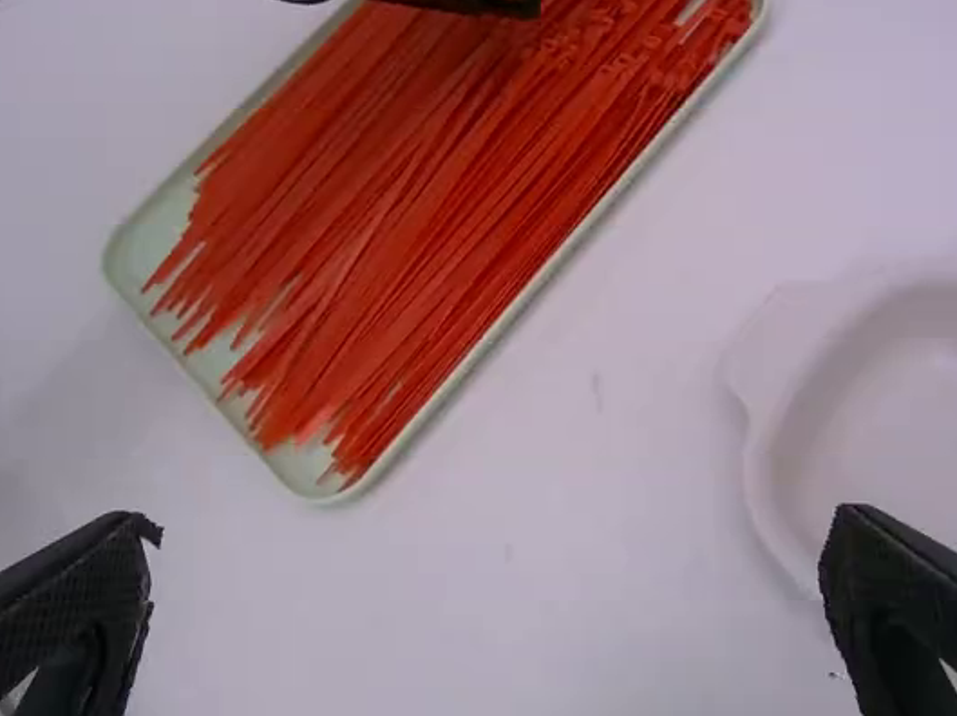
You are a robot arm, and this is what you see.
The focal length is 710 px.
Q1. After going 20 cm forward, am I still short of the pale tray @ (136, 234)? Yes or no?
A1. Yes

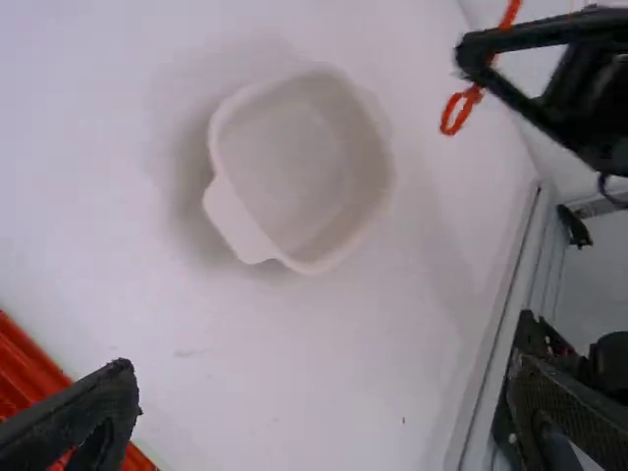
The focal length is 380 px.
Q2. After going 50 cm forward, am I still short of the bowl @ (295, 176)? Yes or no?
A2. No

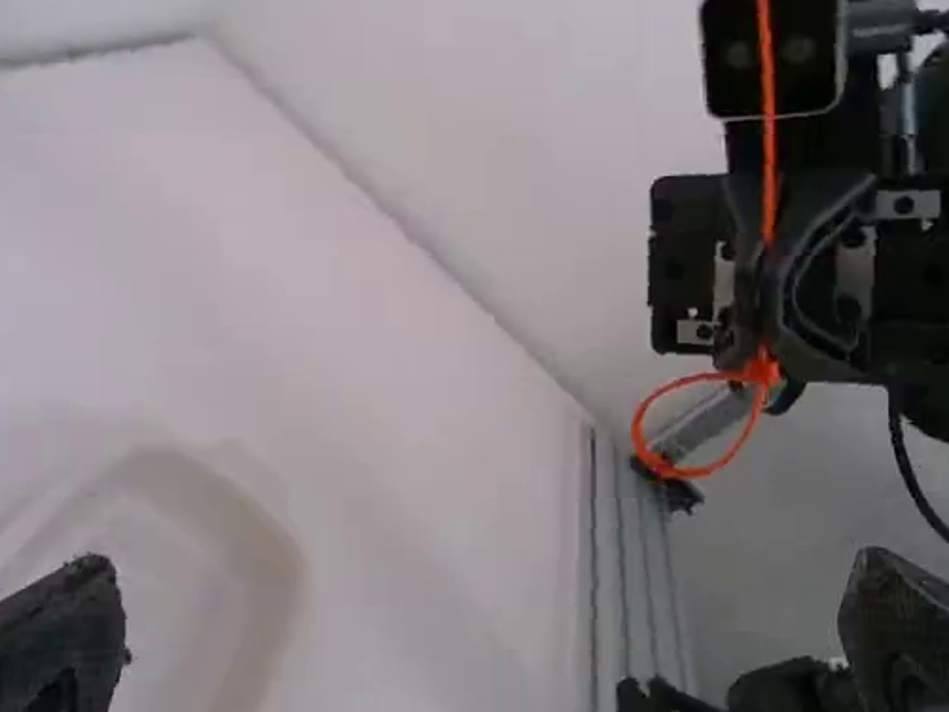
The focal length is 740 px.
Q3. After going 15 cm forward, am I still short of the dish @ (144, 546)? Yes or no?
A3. Yes

